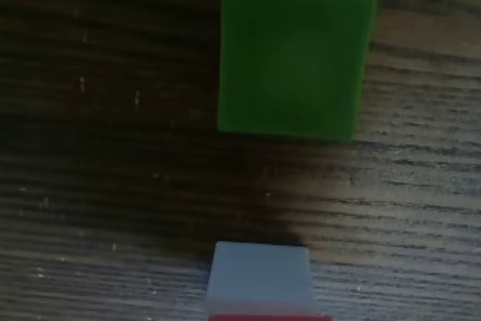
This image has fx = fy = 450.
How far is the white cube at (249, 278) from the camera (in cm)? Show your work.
Actual size: about 2.5 cm
Opposite edges: (210, 278), (310, 278)
Size in the image = 310 - 210 = 100 px
Depth = focal length * actual size / size in the image = 450 * 2.5 / 100 = 11.2 cm
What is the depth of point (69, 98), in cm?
10.7
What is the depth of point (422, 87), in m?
0.106
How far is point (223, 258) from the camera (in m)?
0.117
